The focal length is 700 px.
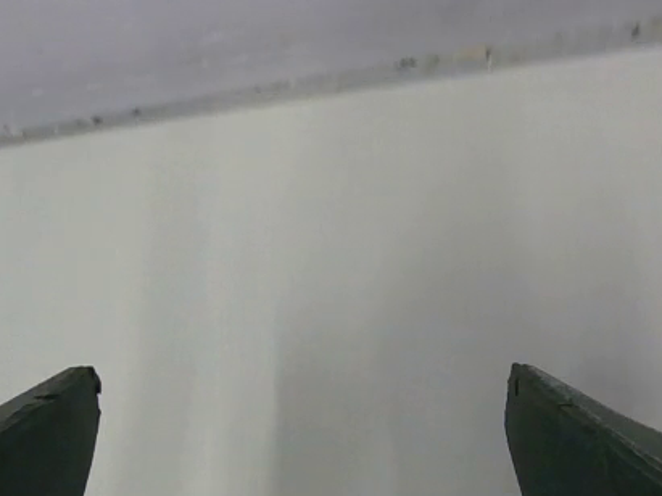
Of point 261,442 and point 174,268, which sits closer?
point 261,442

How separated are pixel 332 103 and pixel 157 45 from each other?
6.7 centimetres

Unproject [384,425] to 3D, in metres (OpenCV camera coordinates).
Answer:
(0.015, 0.050, 0.194)

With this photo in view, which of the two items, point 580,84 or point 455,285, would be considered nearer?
point 455,285

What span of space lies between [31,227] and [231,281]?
3.42 inches

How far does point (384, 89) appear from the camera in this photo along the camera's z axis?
0.804 feet

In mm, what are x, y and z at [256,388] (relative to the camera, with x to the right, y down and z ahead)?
(-23, 43, 207)

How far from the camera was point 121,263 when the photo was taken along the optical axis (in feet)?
0.78

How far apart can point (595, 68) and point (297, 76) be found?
0.10 metres

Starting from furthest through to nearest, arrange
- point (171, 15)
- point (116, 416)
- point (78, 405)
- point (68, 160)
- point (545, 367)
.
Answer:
1. point (68, 160)
2. point (171, 15)
3. point (116, 416)
4. point (545, 367)
5. point (78, 405)

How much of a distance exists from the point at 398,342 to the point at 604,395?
57 mm

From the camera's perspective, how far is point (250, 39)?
9.95 inches

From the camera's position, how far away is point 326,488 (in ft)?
0.62

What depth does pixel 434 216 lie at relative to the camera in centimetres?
21.9

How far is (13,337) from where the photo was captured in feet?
0.78

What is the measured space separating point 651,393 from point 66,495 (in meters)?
0.14

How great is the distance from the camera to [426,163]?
22.8cm

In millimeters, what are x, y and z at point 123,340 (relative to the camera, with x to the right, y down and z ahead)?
(-69, 31, 226)

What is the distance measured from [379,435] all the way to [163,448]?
0.07 m

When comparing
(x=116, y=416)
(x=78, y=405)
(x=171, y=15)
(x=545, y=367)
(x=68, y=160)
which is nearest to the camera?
(x=78, y=405)

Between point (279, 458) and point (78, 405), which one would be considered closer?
point (78, 405)

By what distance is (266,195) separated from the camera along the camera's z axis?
0.24 meters

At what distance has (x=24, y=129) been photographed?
287 millimetres
